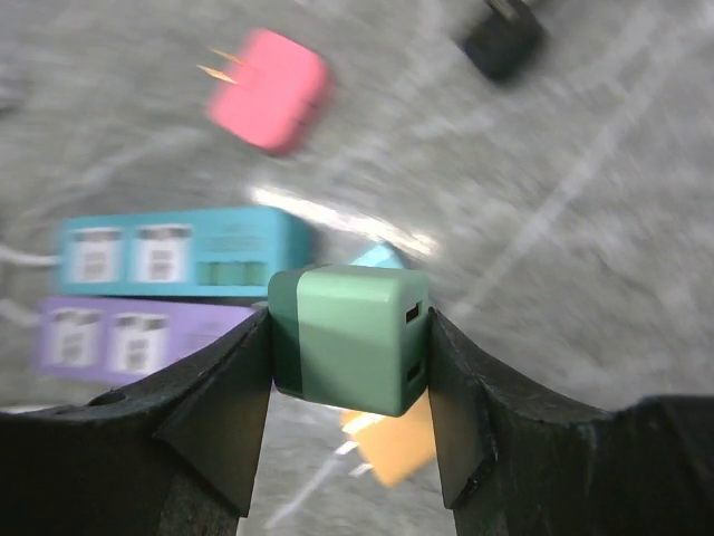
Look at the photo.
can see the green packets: No
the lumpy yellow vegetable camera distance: No lumpy yellow vegetable visible
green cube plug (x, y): (346, 333)
